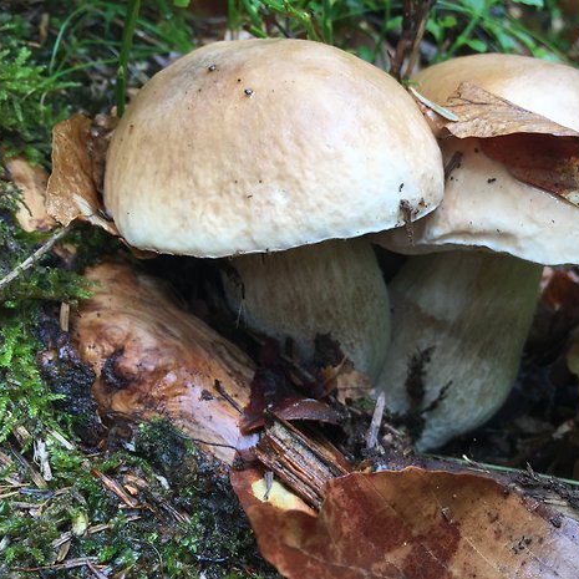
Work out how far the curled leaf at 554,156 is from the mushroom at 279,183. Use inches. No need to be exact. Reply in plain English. The distance of the curled leaf at 554,156 from the mushroom at 279,183 is about 3 inches.
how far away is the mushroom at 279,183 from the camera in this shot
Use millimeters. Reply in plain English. From where the picture was taken, the mushroom at 279,183 is about 227 millimeters away.
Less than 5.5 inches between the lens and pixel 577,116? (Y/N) N
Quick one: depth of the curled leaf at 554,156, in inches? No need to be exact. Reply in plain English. Along the camera's viewing axis, the curled leaf at 554,156 is 10 inches out.
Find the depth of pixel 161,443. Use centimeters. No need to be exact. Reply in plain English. Pixel 161,443 is at a depth of 24 centimeters.
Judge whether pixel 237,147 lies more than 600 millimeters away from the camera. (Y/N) N
